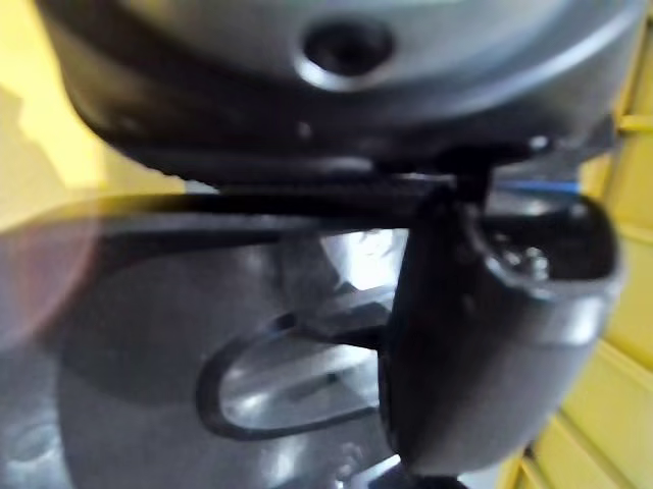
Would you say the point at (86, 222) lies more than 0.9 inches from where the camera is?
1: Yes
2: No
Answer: 1
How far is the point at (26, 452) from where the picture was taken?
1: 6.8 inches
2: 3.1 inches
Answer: 2
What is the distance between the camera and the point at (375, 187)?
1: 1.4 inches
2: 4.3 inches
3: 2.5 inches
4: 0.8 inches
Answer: 3
